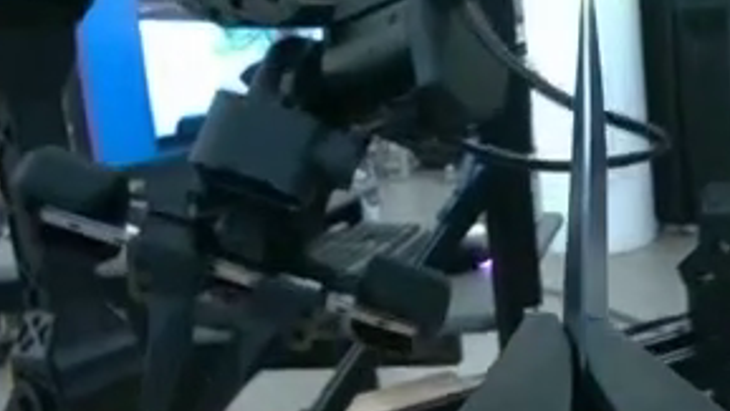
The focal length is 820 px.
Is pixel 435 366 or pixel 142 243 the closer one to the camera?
pixel 142 243

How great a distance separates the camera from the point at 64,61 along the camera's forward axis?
0.596 m

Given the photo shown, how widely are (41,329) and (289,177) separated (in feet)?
1.057

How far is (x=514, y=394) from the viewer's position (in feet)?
0.259

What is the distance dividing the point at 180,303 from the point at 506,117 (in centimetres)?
39.7

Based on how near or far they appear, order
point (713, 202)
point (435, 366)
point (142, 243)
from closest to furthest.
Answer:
1. point (142, 243)
2. point (713, 202)
3. point (435, 366)

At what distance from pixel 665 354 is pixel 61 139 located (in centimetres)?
57.9

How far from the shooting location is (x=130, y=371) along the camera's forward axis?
0.609m

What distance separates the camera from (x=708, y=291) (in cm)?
80.2

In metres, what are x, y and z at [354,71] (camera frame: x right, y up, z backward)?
(-0.003, 0.061, -0.378)

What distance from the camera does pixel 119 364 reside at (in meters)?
0.603

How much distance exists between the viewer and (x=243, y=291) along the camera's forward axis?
36.3 cm

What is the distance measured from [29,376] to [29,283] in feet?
0.205

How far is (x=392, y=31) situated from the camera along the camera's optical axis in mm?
369

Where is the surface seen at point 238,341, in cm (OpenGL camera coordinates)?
(-5.1, -5.7, -35.4)

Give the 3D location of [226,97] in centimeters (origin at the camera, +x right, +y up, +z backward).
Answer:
(-5.5, 4.5, -34.9)

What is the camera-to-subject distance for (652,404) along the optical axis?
0.246 ft

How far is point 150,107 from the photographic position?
3.120 feet

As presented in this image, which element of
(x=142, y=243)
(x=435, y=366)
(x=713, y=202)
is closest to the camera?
(x=142, y=243)

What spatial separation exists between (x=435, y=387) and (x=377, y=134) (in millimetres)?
487

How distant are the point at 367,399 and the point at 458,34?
0.532m

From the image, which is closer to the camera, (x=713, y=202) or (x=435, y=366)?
(x=713, y=202)
